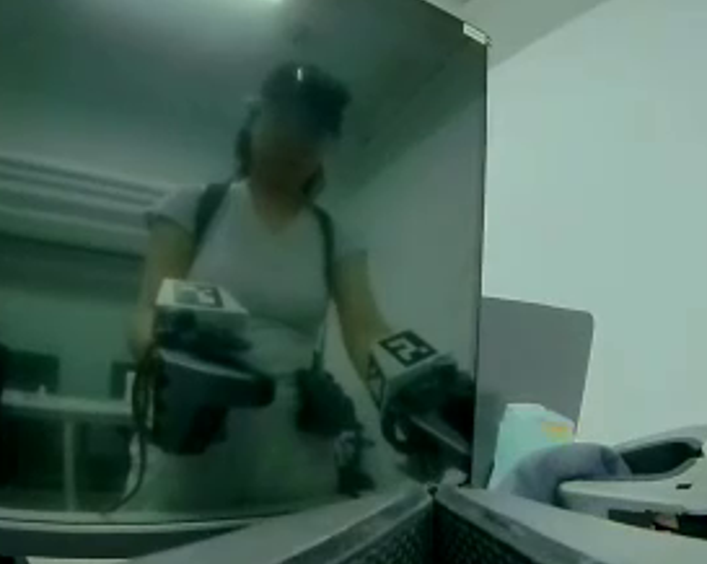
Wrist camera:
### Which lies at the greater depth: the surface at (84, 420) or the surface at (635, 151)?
surface at (635, 151)

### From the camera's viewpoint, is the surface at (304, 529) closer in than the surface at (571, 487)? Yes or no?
Yes.

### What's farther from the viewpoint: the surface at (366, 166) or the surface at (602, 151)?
surface at (602, 151)

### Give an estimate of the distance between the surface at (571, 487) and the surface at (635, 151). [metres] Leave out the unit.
1.569

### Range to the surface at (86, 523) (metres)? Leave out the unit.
0.154

